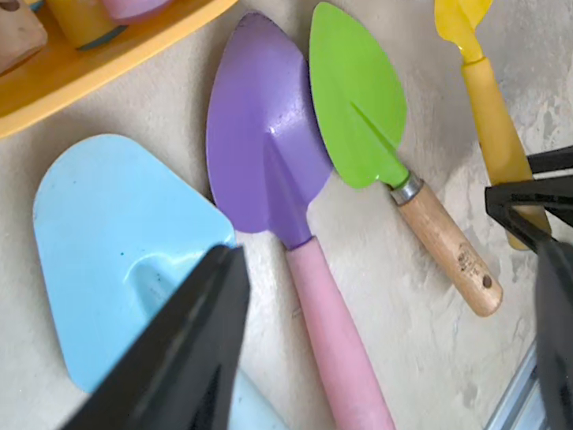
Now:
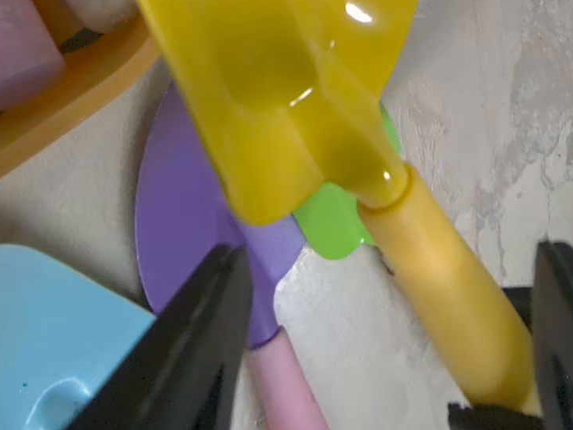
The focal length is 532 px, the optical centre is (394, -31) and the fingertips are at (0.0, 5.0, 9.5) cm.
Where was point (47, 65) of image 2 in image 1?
out of view
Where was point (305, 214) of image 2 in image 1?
[335, 144]
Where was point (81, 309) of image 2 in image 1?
[166, 198]
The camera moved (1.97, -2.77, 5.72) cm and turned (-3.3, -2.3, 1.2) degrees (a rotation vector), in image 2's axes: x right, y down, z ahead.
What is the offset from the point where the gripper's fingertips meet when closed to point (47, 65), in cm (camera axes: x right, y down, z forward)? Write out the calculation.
Same point in image 1: out of view, so can't triangulate
Depth ≈ 15.0 cm
Right of the camera ≈ -9.8 cm
Down from the camera ≈ 2.5 cm
From the fingertips = (right, down, depth) - fingertips = (-9.8, 2.5, 15.0) - (0.0, 5.0, 9.5) = (-9.8, -2.5, 5.5) cm
Would the fingertips close on that exact spot? no
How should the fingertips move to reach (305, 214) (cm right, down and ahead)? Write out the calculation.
Same point in image 1: (335, 144)
Lens distortion: small
Corrected for the turn = (335, 144) rotated by (3.3, 2.3, -1.2) degrees = (361, 111)
Parallax in y = 111 - 214 = -103 px
Pixels from centre = 111 - (-31) = 142 px
Depth = (focal length * move down - pixels from centre * move ahead) / parallax = (532 * (-2.77) - 142 * 5.72) / (-103) = (-1473.64 - 812.24) / (-103) = -2285.88 / (-103) = 22.2 cm
Right of the camera ≈ -3.7 cm
Down from the camera ≈ 9.6 cm
From the fingertips = (right, down, depth) - fingertips = (-3.7, 9.6, 22.2) - (0.0, 5.0, 9.5) = (-3.7, 4.6, 12.7) cm
Would the fingertips close on that exact spot? no
